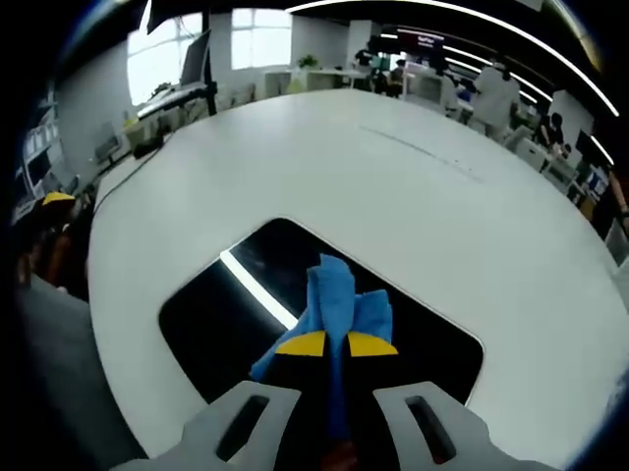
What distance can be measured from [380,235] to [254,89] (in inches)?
208.05

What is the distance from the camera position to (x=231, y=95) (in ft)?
11.349

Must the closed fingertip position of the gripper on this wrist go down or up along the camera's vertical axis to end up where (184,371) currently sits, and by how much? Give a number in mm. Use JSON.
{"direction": "down", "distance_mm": 36}

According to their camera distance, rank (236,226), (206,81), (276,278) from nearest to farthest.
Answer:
(276,278) → (236,226) → (206,81)

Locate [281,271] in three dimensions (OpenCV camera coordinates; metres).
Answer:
(-0.035, 0.024, 0.159)

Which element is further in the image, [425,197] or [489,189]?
[489,189]

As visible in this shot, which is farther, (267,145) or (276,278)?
(267,145)

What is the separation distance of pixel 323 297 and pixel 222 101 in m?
5.103

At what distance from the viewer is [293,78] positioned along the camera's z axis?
9.806ft

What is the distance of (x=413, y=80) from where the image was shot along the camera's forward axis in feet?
4.791

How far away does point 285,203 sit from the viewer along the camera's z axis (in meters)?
0.220

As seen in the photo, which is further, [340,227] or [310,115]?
[310,115]

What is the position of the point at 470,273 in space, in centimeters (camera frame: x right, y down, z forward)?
(14.4, 3.3, 17.1)

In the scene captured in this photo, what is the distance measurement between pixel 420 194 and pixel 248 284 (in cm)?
22.9

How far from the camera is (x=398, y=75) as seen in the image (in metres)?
3.000

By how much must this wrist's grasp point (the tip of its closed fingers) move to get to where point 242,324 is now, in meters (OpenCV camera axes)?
(-0.070, 0.003, 0.000)

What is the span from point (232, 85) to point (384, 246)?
5146mm

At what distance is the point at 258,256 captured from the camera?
0.548 feet

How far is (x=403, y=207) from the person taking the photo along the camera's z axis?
0.746 ft

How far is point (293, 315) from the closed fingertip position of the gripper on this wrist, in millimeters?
35

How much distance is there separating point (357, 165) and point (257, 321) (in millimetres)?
246

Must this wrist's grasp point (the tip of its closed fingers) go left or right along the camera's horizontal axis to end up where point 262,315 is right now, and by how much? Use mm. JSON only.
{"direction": "left", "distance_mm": 56}

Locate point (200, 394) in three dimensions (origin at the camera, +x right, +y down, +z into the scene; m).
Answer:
(-0.084, 0.102, 0.089)

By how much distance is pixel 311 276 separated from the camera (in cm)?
13.1

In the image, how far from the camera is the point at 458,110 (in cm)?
143.5

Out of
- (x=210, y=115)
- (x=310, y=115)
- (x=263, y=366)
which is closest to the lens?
(x=263, y=366)

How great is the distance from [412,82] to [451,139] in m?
1.708
